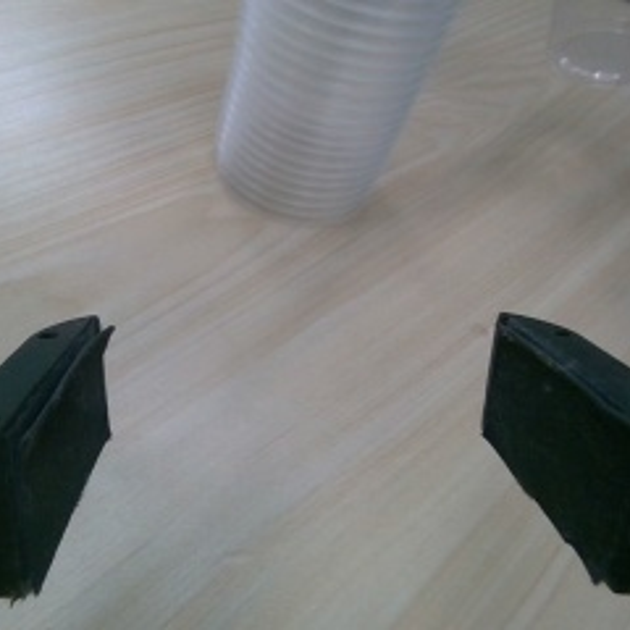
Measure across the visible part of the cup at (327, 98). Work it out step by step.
Actual size ≈ 6.3 cm
Edge pixels: (233, 81), (406, 114)
Size in the image = √((406 − 233)² + (114 − 81)²) = 176 px
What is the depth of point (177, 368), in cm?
18.4
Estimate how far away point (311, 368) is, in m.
0.19
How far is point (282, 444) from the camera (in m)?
0.18
